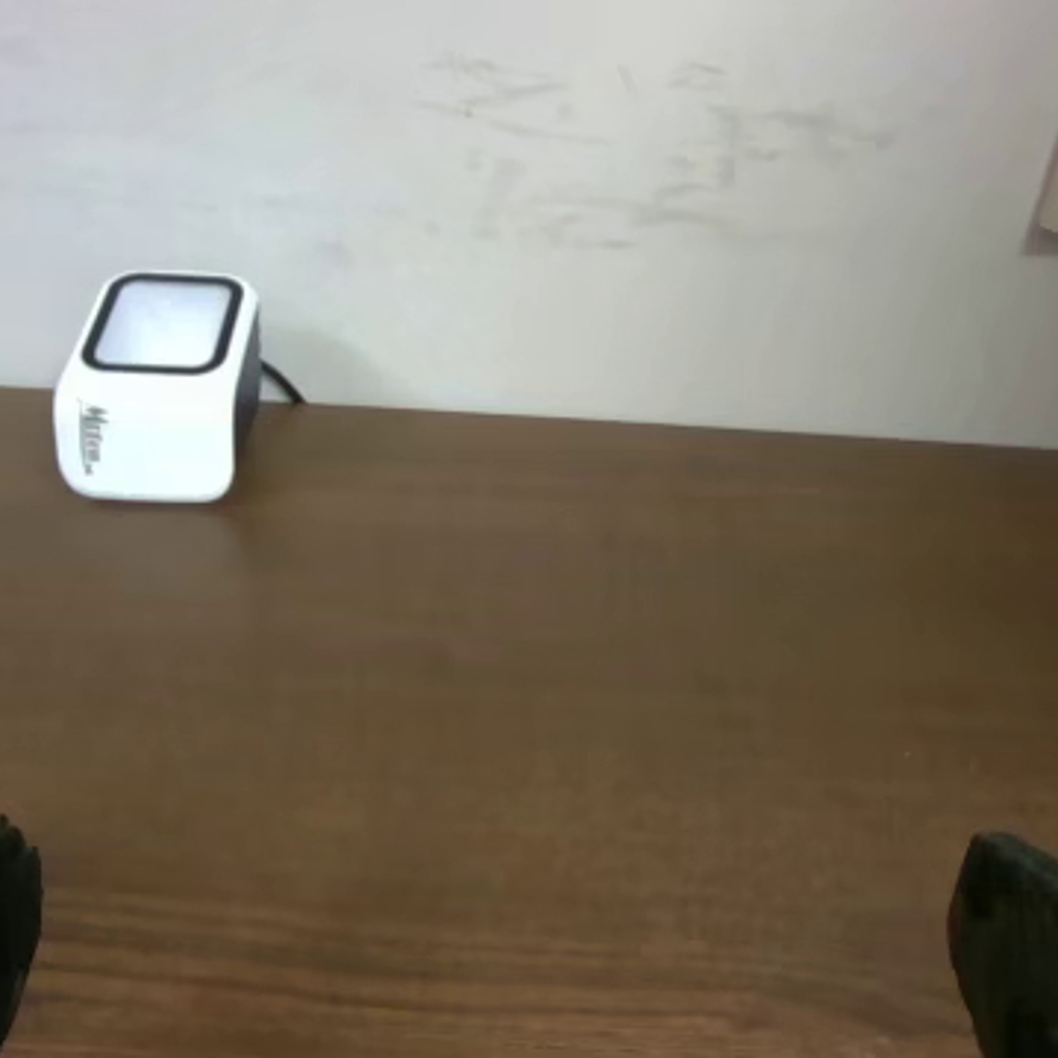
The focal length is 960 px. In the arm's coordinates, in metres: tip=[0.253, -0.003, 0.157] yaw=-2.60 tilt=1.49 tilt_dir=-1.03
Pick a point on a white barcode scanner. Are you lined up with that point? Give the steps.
White barcode scanner: pixel (157, 392)
Where the gripper would land if lowered straight down: below the picture
Gap right in the picture ≈ -0.164 m
Gap up in the picture ≈ 0.381 m
Picture right, in the arm's axes = (cos(yaw), sin(yaw)) = (cos(-2.60), sin(-2.60)) = (-0.857, -0.516)
Picture up, in the arm's axes = (-sin(yaw), cos(yaw)) = (0.516, -0.857)
Move = gap right × picture right + gap up × picture up = -0.164 × (-0.857, -0.516) + 0.381 × (0.516, -0.857) = (0.337, -0.242) m
Goal = tip + move = (0.253, -0.003) + (0.337, -0.242) = (0.590, -0.245) m
Distance to move = √(0.337² + (-0.242)²) = 0.415 m
Lined up (within 0.02 m)? 0.415 ≥ 0.02, so no
